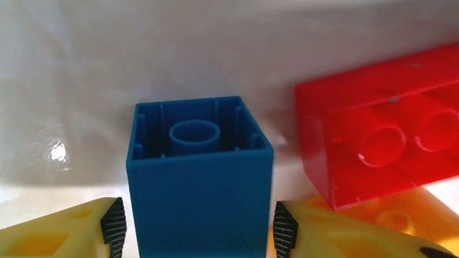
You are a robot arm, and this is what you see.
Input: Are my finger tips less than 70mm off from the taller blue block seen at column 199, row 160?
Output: yes
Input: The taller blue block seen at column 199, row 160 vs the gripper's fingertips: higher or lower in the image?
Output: higher
